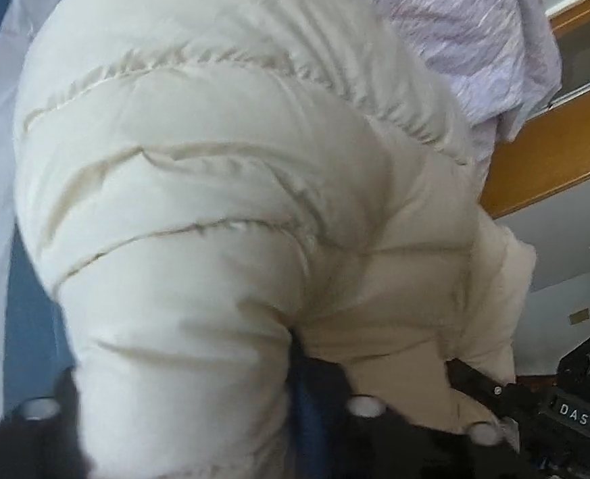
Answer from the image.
- the depth at point x=507, y=165 in cm? A rough figure will do.
- 144 cm.
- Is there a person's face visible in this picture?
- No, there is no face in view.
- Along the viewing direction, how far away is the cream quilted puffer jacket at pixel x=206, y=206 in cm? A rough figure will do.
- 9 cm.
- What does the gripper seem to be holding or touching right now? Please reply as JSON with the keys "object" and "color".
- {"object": "quilted, padded fabric item", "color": "cream"}
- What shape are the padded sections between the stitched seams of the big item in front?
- Puffy, rounded horizontal bands
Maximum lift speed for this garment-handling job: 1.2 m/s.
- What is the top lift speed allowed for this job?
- 1.2 m/s
- Could you figure out which of point x=2, y=86 and point x=213, y=440 is farther away?
- Point x=2, y=86.
